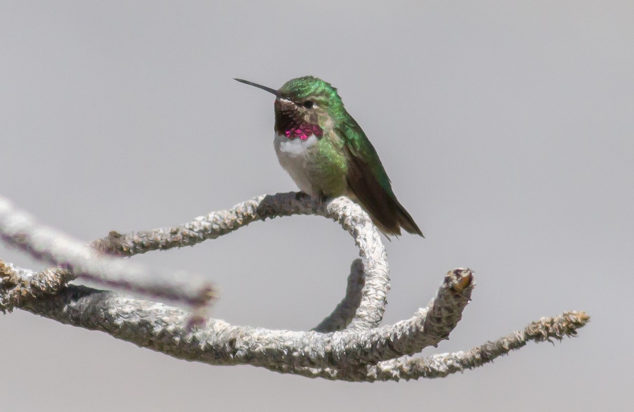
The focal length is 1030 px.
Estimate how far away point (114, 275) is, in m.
0.175
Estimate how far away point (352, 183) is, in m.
0.394
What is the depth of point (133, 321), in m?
0.242
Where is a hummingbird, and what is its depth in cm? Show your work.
Pixel: (332, 152)
Opposite edges: (244, 80), (422, 235)
Size in pixels = √((422 - 244)² + (235 - 80)²) = 236 px
Physical size ≈ 9.0 cm
Depth = focal length · physical size / size in pixels = 1030 · 9.0 / 236 = 39.3 cm
